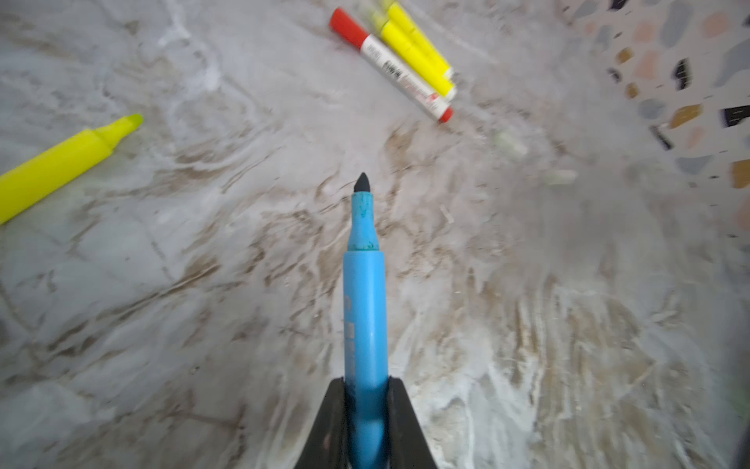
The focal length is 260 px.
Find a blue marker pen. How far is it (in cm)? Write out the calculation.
Pixel: (365, 328)
Opposite edges: (344, 321), (386, 320)
Span in the image = sqrt((386 - 344)^2 + (321 - 320)^2) = 42 px
True span: about 1.4 cm
Depth = focal length * true span / span in the image = 260 * 1.4 / 42 = 8.7 cm
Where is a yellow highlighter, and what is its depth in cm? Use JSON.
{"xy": [56, 167], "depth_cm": 13.9}
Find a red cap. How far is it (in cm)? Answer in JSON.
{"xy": [342, 23], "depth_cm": 25.2}
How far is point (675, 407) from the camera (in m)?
0.250
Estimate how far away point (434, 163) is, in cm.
24.8
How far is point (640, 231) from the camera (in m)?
0.330
